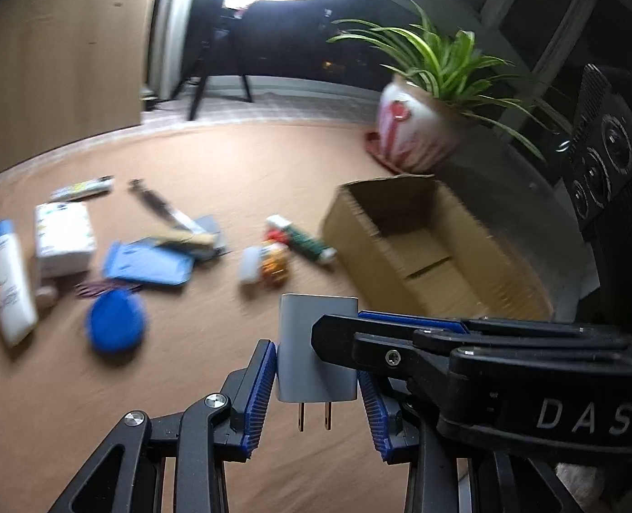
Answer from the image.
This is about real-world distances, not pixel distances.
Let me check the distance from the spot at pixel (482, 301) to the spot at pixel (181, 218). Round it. about 37 cm
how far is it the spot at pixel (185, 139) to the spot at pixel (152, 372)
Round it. about 31 cm
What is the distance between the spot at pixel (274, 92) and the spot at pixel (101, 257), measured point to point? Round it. about 50 cm
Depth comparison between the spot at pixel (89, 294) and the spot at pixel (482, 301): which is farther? the spot at pixel (482, 301)
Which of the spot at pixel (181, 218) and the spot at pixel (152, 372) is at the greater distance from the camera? the spot at pixel (181, 218)
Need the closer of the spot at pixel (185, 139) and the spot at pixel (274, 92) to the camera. the spot at pixel (185, 139)
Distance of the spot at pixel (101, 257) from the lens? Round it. about 20 cm
